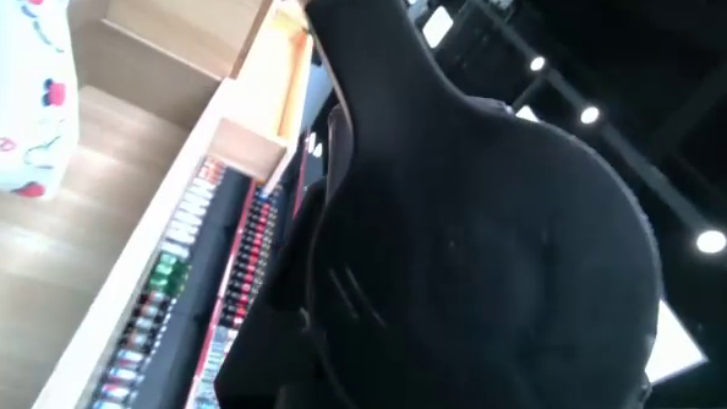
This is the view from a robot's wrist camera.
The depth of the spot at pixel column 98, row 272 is 56 cm.
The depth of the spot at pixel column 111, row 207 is 64 cm.
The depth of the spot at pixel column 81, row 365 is 32 cm.
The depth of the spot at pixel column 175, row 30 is 77 cm.
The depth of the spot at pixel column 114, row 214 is 63 cm.
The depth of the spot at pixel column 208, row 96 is 83 cm.
